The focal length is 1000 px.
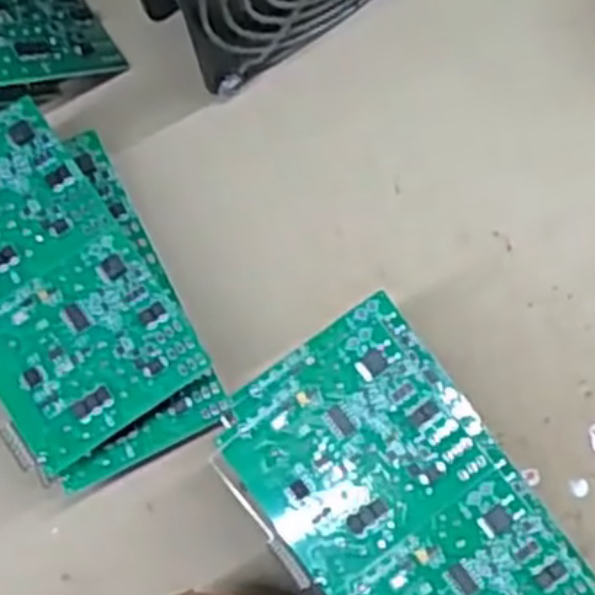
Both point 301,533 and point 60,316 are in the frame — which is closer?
point 301,533

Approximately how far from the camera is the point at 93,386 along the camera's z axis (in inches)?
11.36

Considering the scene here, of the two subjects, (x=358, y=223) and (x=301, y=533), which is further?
(x=358, y=223)

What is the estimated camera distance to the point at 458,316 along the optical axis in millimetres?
325

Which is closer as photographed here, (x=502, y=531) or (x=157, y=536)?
(x=502, y=531)

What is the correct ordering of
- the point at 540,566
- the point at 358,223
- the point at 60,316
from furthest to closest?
the point at 358,223 > the point at 60,316 > the point at 540,566

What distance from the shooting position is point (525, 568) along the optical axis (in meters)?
0.256

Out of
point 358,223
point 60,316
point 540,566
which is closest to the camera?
point 540,566

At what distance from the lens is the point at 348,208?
1.098 ft

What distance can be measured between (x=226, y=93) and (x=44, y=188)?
72 millimetres

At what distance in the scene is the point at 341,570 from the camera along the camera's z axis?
0.261 metres

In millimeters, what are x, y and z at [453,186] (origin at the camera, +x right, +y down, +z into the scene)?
(52, -37, 335)

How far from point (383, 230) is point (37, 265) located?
0.366ft

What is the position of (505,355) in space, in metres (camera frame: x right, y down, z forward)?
(0.067, 0.019, 0.320)

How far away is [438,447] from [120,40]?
7.08 inches

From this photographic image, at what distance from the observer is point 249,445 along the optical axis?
271 millimetres

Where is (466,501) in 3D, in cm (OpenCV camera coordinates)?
(4.4, 5.3, 26.1)

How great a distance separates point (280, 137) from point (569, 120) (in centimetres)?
9.8

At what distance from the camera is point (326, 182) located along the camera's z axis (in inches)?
13.23

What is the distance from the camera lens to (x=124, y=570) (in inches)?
12.31

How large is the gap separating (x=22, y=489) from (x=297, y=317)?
0.103 meters

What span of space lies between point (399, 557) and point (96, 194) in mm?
140

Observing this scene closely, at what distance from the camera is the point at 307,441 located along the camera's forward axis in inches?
10.58
